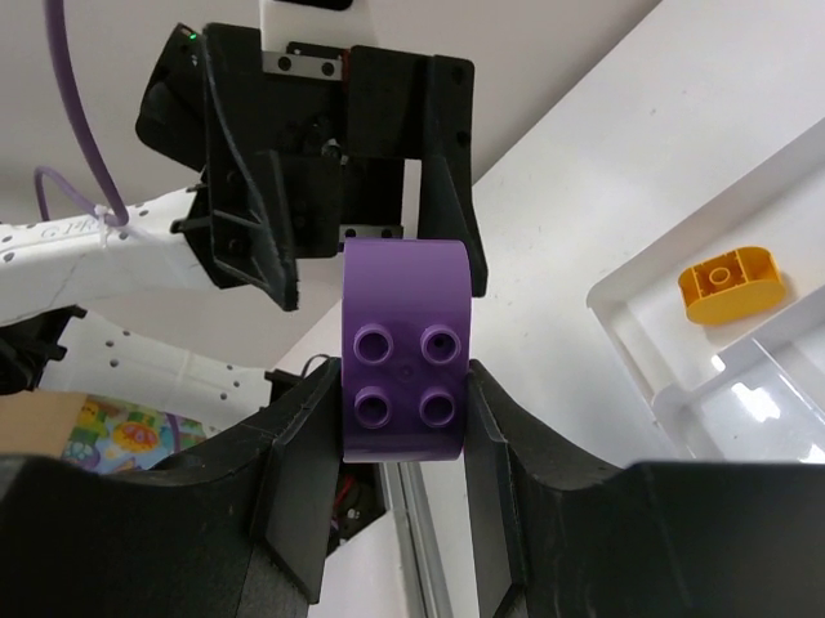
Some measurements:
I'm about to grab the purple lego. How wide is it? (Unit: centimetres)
3.1cm.

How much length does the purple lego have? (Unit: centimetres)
5.7cm.

